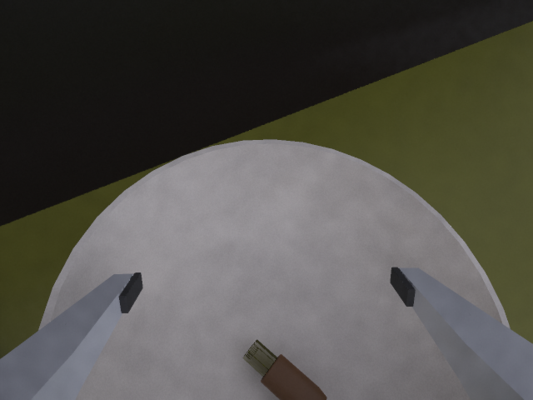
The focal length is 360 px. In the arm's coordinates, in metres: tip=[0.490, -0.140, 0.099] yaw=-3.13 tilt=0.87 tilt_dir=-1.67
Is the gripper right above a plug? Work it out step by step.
Plug: pixel (281, 375)
Going straight down, the gripper lands at: (245, 334)
Error right in the image ≈ 0.018 m
Error up in the image ≈ -0.023 m
Image right, in the arm's axes = (cos(yaw), sin(yaw)) = (cos(-3.13), sin(-3.13)) = (-1.000, -0.012)
Image up, in the arm's axes = (-sin(yaw), cos(yaw)) = (0.012, -1.000)
Move = error right × image right + error up × image up = 0.018 × (-1.000, -0.012) + (-0.023) × (0.012, -1.000) = (-0.018, 0.023) m
Goal = tip + move = (0.490, -0.140) + (-0.018, 0.023) = (0.472, -0.117) m
Distance to move = √((-0.018)² + 0.023²) = 0.029 m
Lined up (within 0.02 m)? 0.029 ≥ 0.02, so no
